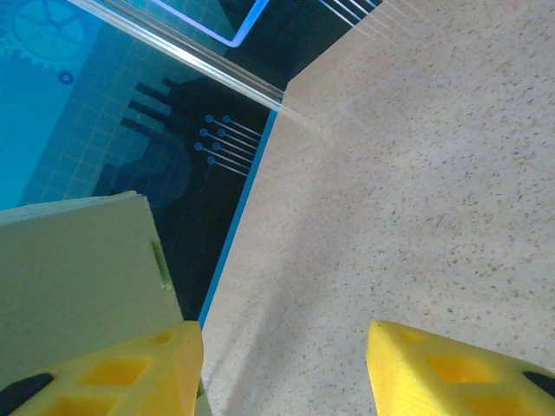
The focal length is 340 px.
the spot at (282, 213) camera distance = 550 millimeters.
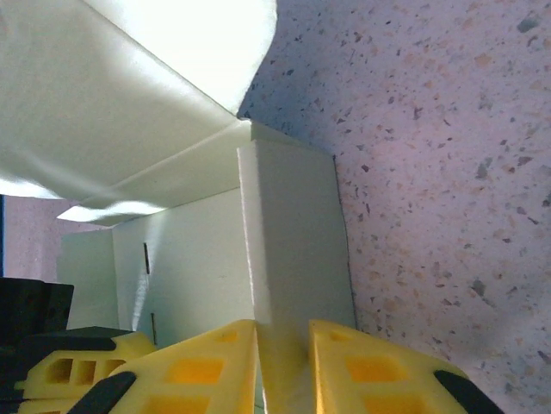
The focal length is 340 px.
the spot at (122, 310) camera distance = 247 millimeters.
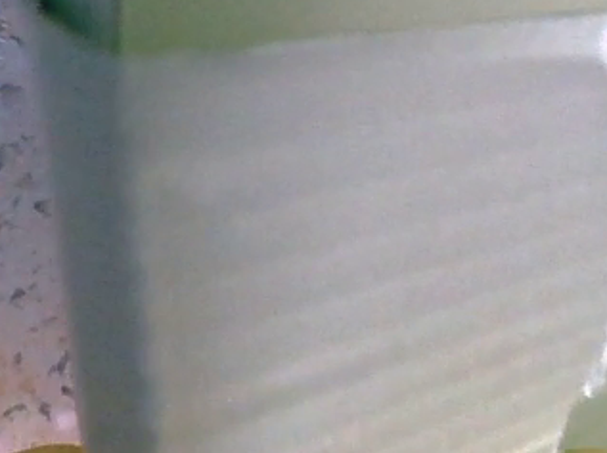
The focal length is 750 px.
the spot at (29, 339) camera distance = 102 millimeters.
